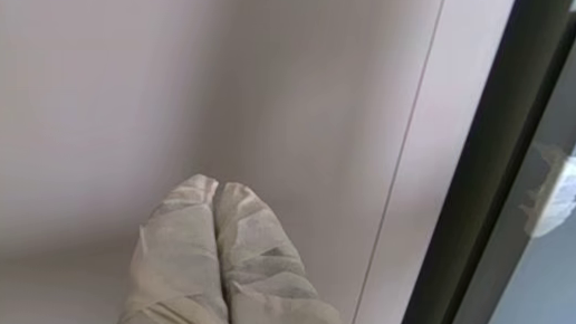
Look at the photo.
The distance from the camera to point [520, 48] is 69.3 cm.
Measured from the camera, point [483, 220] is 77.6 cm away.
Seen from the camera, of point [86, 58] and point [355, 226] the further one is point [355, 226].
